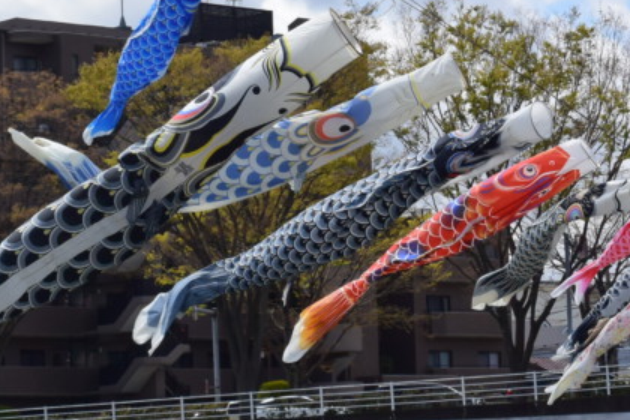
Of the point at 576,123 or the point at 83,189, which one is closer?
the point at 83,189

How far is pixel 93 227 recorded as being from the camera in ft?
105

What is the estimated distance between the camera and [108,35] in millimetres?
65860

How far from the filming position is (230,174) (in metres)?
31.8

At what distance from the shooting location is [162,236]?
48.9 m

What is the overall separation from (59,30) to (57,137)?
14.0 m

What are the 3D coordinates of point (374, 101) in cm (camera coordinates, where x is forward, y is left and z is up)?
(3173, -100, 183)

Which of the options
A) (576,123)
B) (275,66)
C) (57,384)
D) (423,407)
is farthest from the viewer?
(57,384)

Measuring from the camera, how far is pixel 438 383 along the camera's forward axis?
42.0 meters

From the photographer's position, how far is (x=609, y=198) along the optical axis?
3540cm

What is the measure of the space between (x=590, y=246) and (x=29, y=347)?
21.9 metres

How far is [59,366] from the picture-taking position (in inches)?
2451

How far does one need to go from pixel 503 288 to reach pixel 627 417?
15.3ft

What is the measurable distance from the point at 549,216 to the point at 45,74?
70.9 feet

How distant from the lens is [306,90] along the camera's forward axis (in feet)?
103

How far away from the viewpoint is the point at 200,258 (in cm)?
4840

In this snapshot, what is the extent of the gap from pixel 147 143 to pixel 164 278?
18575 millimetres

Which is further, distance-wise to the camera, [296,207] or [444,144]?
[296,207]

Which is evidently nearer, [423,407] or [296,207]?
[423,407]

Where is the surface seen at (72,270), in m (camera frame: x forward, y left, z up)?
(32.22, 4.09, -1.03)

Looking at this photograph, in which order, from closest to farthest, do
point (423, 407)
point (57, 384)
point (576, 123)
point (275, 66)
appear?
point (275, 66) < point (423, 407) < point (576, 123) < point (57, 384)

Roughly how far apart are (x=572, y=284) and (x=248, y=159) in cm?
765

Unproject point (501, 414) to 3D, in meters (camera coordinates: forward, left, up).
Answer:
(38.92, -3.87, -4.24)
